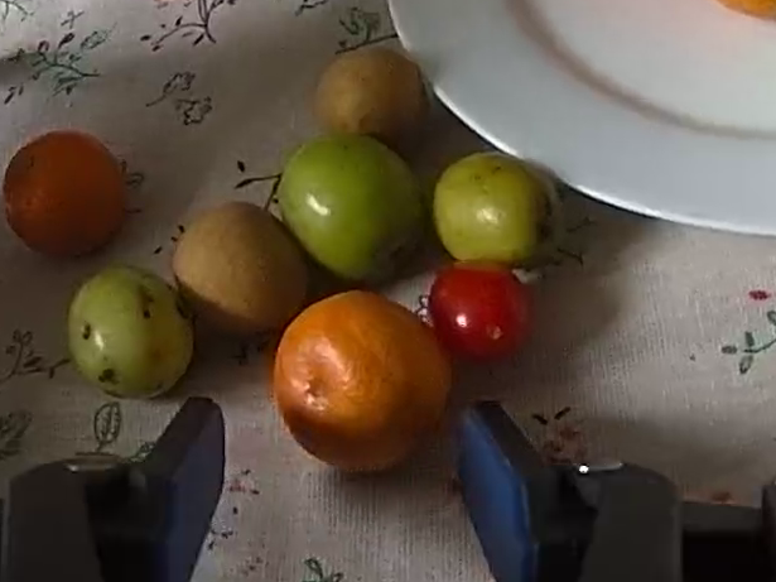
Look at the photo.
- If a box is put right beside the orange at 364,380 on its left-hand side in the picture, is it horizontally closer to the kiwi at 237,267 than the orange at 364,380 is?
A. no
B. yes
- B. yes
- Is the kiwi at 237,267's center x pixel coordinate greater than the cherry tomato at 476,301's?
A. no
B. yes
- A. no
